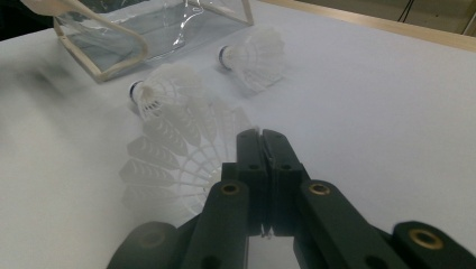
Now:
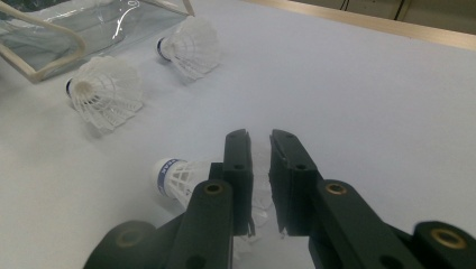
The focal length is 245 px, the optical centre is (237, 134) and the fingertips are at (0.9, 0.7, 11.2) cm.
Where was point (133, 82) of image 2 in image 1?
[195, 90]
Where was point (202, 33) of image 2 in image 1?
[268, 43]
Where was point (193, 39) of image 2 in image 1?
[257, 50]
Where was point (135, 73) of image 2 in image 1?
[199, 82]
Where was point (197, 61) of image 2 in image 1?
[258, 72]
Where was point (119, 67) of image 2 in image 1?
[184, 75]
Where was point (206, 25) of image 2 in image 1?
[273, 36]
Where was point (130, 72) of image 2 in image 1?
[194, 80]
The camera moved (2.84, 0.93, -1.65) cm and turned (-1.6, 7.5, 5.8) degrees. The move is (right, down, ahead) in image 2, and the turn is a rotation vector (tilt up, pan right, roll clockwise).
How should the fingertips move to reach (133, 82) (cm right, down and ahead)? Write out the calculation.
Same point in image 1: (195, 90)
Lens distortion: small
Without the rotation = (195, 90) rotated by (1.6, -7.5, -5.8) degrees = (156, 88)
Parallax in x = 156 - 133 = 23 px
Pixels from centre = 156 - 237 = -81 px
Depth = (focal length · move right - pixels from centre · move ahead) / parallax = (245 · 2.84 - (-81) · (-1.65)) / 23 = (695.8 - 133.65) / 23 = 562.15 / 23 = 24.4 cm
Right of the camera = (x - centre x) · depth / focal length = (133 - 237) · 24.4 / 245 = -10.4 cm
Down from the camera = (y - centre y) · depth / focal length = (82 - 134) · 24.4 / 245 = -5.2 cm
From the fingertips = (right, down, depth) - fingertips = (-10.4, -5.2, 24.4) - (0.9, 0.7, 11.2) = (-11.3, -5.9, 13.2) cm
Between the fingers? no
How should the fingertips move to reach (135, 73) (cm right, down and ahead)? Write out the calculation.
Same point in image 1: (199, 82)
Lens distortion: small
Without the rotation = (199, 82) rotated by (1.6, -7.5, -5.8) degrees = (159, 79)
Parallax in x = 159 - 135 = 24 px
Pixels from centre = 159 - 237 = -78 px
Depth = (focal length · move right - pixels from centre · move ahead) / parallax = (245 · 2.84 - (-78) · (-1.65)) / 24 = (695.8 - 128.7) / 24 = 567.1 / 24 = 23.6 cm
Right of the camera = (x - centre x) · depth / focal length = (135 - 237) · 23.6 / 245 = -9.8 cm
Down from the camera = (y - centre y) · depth / focal length = (73 - 134) · 23.6 / 245 = -5.9 cm
From the fingertips = (right, down, depth) - fingertips = (-9.8, -5.9, 23.6) - (0.9, 0.7, 11.2) = (-10.7, -6.6, 12.4) cm
Between the fingers? no
